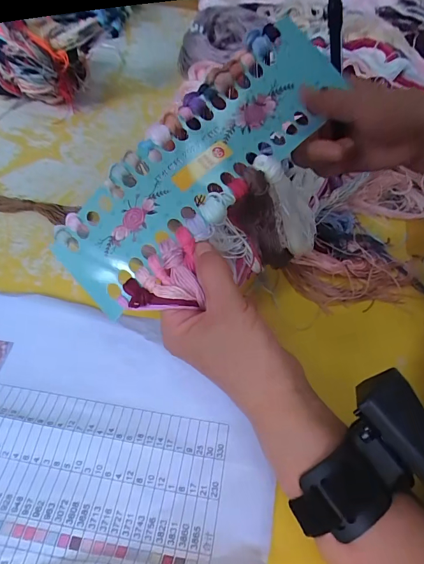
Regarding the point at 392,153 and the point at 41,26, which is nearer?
the point at 392,153

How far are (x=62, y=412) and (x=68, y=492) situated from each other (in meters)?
0.05

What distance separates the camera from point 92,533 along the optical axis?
22.3 cm

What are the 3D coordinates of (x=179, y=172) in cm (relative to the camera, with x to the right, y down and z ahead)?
(-2.3, -7.9, 25.8)

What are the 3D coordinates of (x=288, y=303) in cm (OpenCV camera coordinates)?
(7.4, 2.1, 34.3)

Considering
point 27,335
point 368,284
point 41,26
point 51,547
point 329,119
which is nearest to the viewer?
point 51,547

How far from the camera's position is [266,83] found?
282 mm

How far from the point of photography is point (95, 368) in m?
0.29

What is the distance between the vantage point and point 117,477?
0.797 ft

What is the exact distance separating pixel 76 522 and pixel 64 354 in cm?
12.0

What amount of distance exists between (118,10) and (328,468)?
93.4 centimetres

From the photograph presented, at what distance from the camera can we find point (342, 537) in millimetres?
180

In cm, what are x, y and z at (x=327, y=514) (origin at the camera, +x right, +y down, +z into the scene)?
(5.9, 12.0, 18.3)

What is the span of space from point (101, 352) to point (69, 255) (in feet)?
0.28

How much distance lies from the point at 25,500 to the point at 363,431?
22.0 centimetres

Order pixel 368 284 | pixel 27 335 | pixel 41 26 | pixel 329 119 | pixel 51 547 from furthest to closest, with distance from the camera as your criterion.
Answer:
pixel 41 26, pixel 368 284, pixel 27 335, pixel 329 119, pixel 51 547

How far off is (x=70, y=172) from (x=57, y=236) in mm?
227

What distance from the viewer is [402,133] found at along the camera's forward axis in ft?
0.94

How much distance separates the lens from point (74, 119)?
537 mm

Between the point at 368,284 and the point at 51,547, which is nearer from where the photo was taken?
the point at 51,547

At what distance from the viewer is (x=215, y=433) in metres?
0.26

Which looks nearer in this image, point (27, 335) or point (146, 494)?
point (146, 494)

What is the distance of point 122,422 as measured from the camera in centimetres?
26.5
